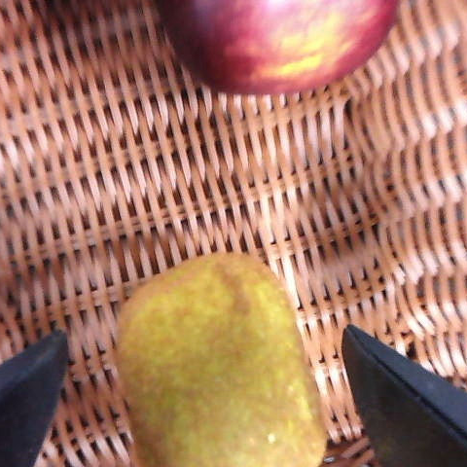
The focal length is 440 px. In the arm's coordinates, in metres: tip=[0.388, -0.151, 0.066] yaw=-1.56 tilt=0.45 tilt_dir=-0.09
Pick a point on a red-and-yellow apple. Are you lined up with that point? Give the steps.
Red-and-yellow apple: pixel (277, 33)
Going straight down, the gripper lands at: (210, 340)
Error right in the picture ~ 0.016 m
Error up in the picture ~ 0.076 m
Picture right, in the arm's axes = (cos(yaw), sin(yaw)) = (cos(-1.56), sin(-1.56)) = (0.011, -1.000)
Picture up, in the arm's axes = (-sin(yaw), cos(yaw)) = (1.000, 0.011)
Move = error right * picture right + error up * picture up = 0.016 * (0.011, -1.000) + 0.076 * (1.000, 0.011) = (0.076, -0.015) m
Target = tip + move = (0.388, -0.151) + (0.076, -0.015) = (0.464, -0.166) m
Length of the move = sqrt(0.076**2 + (-0.015)**2) = 0.077 m
Lined up (within 0.02 m)? 0.077 >= 0.02, so no
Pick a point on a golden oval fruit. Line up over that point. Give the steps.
Golden oval fruit: pixel (219, 380)
Going straight down, the gripper lands at: (210, 340)
Error right in the picture ~ 0.001 m
Error up in the picture ~ -0.007 m
Picture right, in the arm's axes = (cos(yaw), sin(yaw)) = (cos(-1.56), sin(-1.56)) = (0.011, -1.000)
Picture up, in the arm's axes = (-sin(yaw), cos(yaw)) = (1.000, 0.011)
Move = error right * picture right + error up * picture up = 0.001 * (0.011, -1.000) + (-0.007) * (1.000, 0.011) = (-0.007, -0.001) m
Target = tip + move = (0.388, -0.151) + (-0.007, -0.001) = (0.381, -0.152) m
Length of the move = sqrt((-0.007)**2 + (-0.001)**2) = 0.007 m
Already lined up (within 0.02 m)? 0.007 < 0.02, so yes
